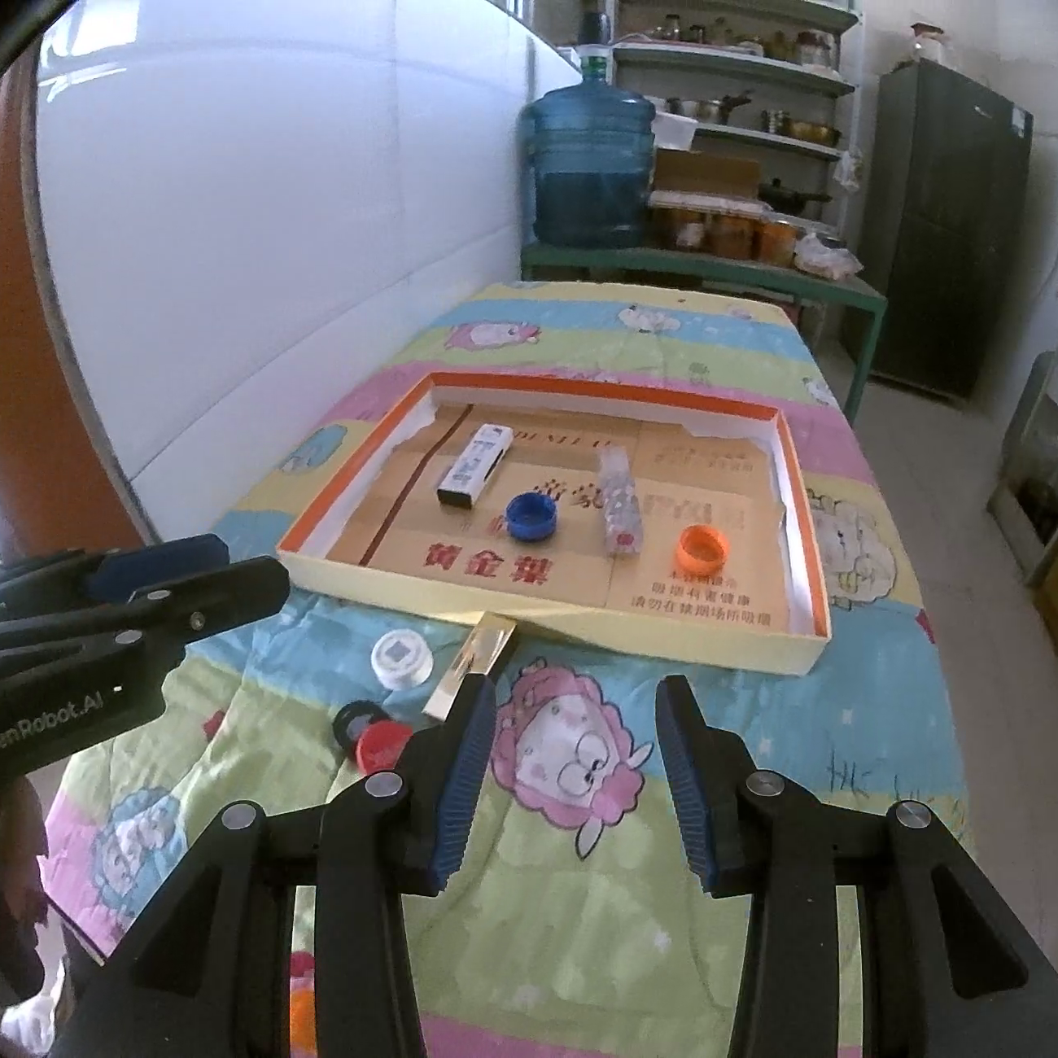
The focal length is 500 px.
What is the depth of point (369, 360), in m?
0.49
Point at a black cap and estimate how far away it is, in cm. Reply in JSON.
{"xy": [356, 717], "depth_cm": 20.4}
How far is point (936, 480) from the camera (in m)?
1.28
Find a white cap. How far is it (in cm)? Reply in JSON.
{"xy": [400, 657], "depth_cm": 22.8}
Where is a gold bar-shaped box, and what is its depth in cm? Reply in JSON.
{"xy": [478, 651], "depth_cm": 22.6}
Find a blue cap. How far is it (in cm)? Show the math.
Location: (531, 517)
Edge pixels: (504, 516), (556, 516)
Size in pixels = 556 − 504 = 52 px
Physical size ≈ 3.1 cm
Distance from the camera = focal length × physical size ÷ size in pixels = 500 × 3.1 ÷ 52 = 29.8 cm
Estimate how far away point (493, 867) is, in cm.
17.1
